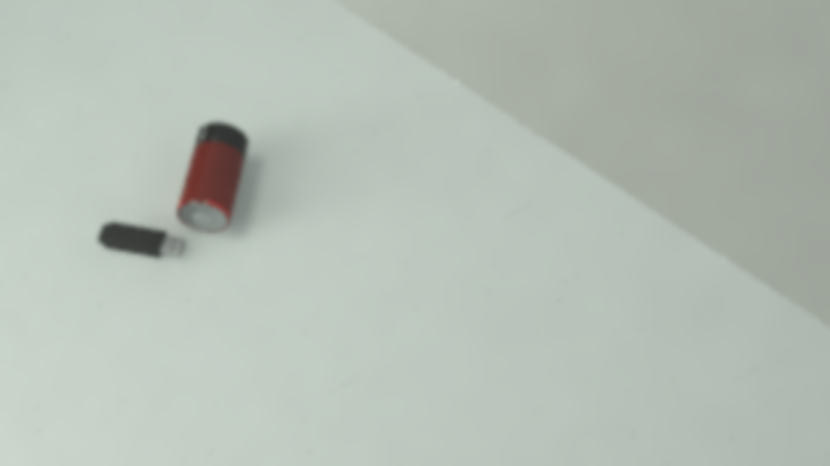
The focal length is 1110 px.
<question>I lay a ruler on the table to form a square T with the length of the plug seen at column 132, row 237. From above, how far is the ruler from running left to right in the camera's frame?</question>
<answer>85 degrees.</answer>
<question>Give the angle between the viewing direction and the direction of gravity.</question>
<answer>33 degrees.</answer>
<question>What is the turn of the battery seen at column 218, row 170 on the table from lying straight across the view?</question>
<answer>84 degrees.</answer>
